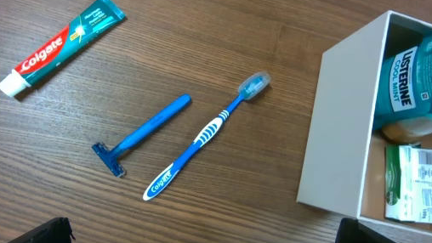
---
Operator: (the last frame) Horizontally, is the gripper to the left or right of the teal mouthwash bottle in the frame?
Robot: left
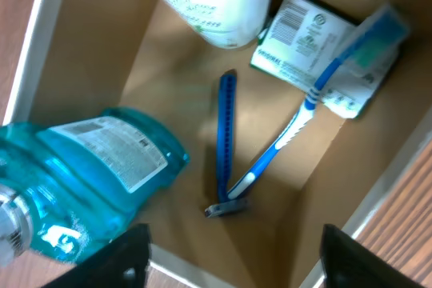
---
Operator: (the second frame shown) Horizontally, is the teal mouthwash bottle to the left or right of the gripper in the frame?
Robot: left
